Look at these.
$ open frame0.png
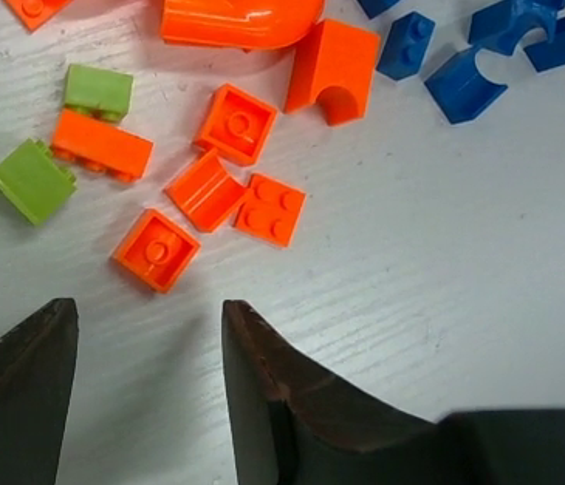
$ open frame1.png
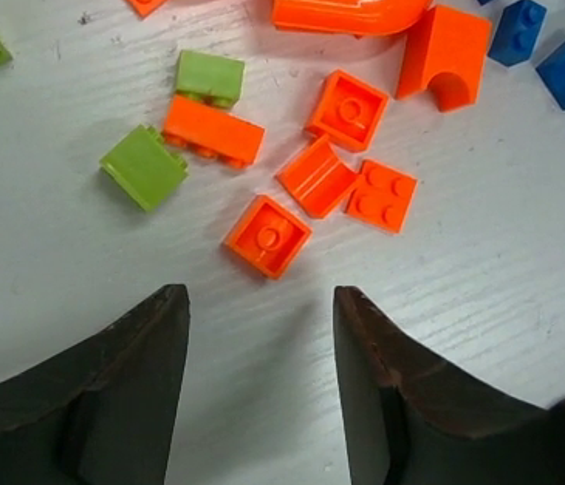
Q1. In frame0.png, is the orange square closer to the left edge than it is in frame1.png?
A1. Yes

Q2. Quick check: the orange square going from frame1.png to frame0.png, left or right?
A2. Left

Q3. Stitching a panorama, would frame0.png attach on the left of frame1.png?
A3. No

